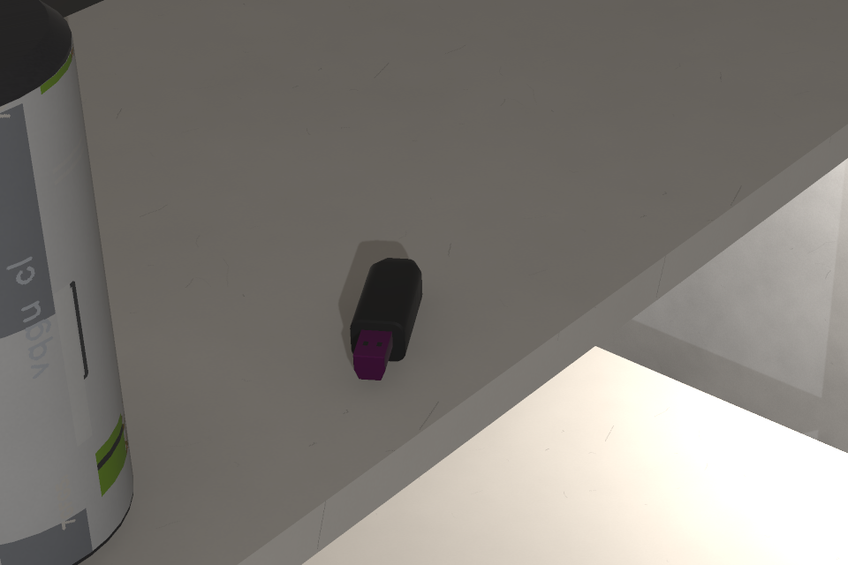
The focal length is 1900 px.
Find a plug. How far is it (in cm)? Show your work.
Location: (385, 316)
Opposite edges: (355, 311), (412, 327)
Apparent span = √((412 - 355)² + (327 - 311)²) = 59 px
Real span ≈ 1.5 cm
Distance from the camera = focal length × real span / apparent span = 1900 × 1.5 / 59 = 48.3 cm
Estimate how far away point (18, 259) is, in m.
0.38
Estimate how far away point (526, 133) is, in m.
0.59
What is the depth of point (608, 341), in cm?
113.5
